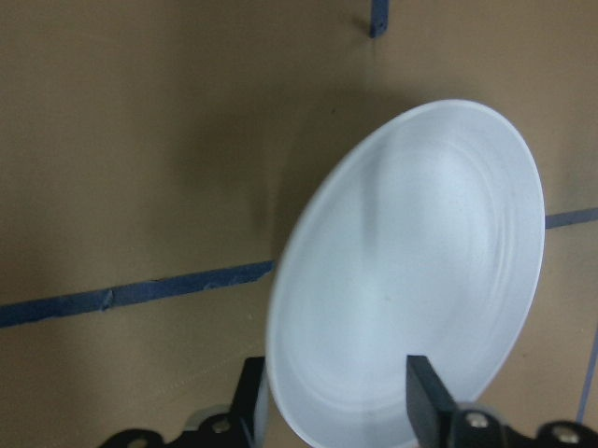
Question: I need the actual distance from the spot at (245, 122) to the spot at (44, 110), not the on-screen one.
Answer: Roughly 3.1 inches.

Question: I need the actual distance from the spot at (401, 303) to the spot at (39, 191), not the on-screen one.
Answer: Roughly 7.7 inches.

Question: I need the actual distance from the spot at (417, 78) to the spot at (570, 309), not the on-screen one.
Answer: Roughly 9.5 inches.

